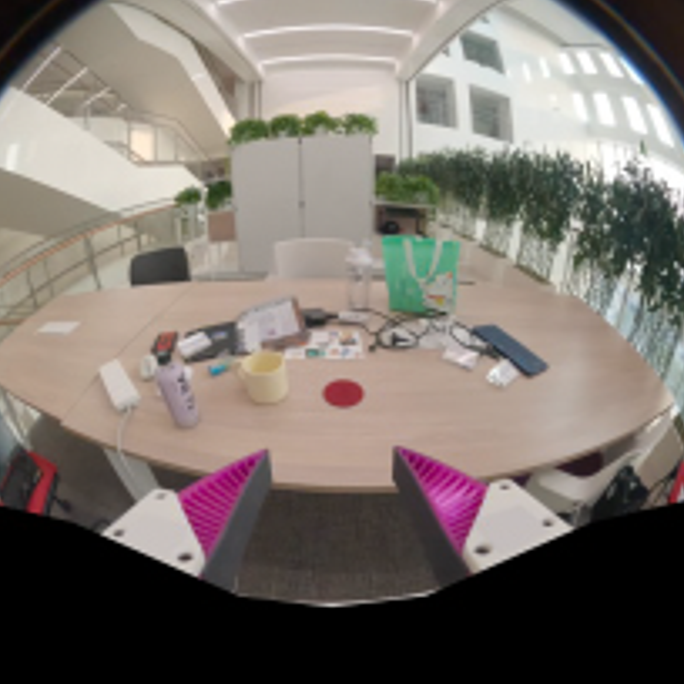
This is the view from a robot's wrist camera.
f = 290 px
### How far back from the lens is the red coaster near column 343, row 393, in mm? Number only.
664

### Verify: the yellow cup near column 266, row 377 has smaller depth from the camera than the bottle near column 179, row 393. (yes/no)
No

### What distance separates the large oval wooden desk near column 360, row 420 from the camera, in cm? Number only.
59.2

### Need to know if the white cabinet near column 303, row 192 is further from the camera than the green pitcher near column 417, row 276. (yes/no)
Yes

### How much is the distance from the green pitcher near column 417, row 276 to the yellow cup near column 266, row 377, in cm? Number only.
62.9

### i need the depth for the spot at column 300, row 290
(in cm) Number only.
121.7

